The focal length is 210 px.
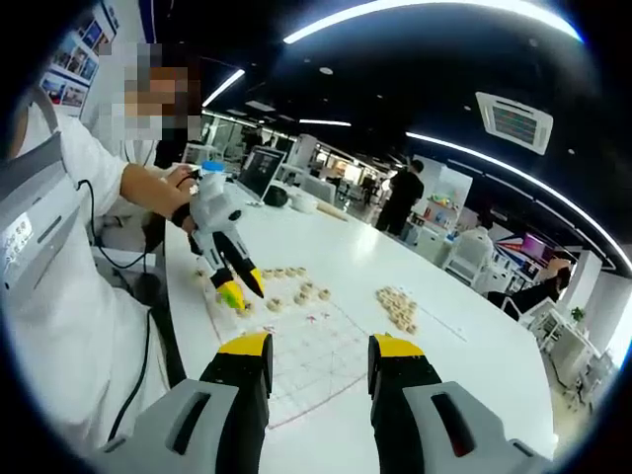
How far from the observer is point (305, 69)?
2630mm

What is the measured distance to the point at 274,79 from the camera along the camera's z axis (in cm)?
319.6

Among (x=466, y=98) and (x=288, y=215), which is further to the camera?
(x=466, y=98)

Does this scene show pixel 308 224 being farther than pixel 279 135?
No

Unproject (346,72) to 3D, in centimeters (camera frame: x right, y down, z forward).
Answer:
(40.2, -255.8, 243.1)

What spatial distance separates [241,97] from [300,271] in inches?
220.95

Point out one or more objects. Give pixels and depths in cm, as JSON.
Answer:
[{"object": "board", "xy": [316, 346], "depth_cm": 30.0}]

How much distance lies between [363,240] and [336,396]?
2.674 feet

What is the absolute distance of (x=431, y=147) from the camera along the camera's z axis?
14.019 feet

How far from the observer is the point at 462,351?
37.2 cm

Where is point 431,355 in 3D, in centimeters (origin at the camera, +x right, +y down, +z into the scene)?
(23.3, 24.3, 34.3)

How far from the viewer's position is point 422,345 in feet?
1.215

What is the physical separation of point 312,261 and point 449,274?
2.443m

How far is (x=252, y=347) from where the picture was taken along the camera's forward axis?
88mm

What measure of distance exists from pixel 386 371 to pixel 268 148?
1049 mm

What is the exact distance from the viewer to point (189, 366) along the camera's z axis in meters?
0.181

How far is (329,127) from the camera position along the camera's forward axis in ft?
16.164

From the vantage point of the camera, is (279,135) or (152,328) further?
(279,135)
